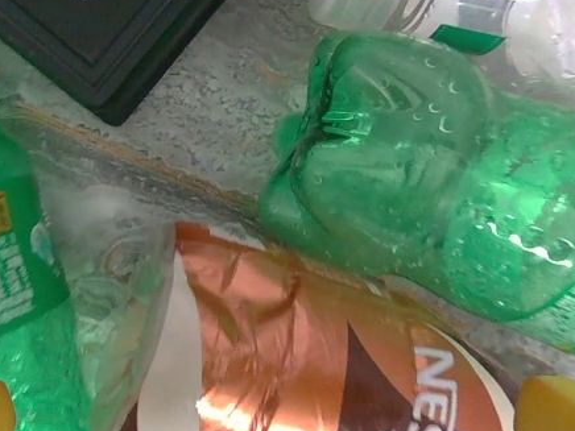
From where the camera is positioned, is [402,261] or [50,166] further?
[50,166]

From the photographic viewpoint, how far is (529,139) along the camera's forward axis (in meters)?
0.120

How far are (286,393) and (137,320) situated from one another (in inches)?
1.41

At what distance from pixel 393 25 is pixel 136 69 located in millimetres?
63

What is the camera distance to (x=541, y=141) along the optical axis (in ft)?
0.396

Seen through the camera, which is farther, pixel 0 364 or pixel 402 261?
pixel 402 261

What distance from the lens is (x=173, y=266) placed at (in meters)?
0.105

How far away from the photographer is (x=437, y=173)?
0.379ft

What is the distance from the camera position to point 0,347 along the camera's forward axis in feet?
0.331

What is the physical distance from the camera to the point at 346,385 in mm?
111

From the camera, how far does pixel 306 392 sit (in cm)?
10.7

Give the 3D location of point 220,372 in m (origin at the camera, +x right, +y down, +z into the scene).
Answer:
(-0.013, 0.030, 0.099)

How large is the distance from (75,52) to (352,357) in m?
0.090

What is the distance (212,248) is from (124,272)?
5.9 centimetres

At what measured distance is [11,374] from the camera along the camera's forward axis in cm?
10.3

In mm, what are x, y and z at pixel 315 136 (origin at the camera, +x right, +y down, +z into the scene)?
(6, -18, 118)

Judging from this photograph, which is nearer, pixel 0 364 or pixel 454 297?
pixel 0 364

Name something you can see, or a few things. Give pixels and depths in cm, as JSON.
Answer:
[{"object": "brown-labelled bottle", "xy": [329, 397], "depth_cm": 10.9}]
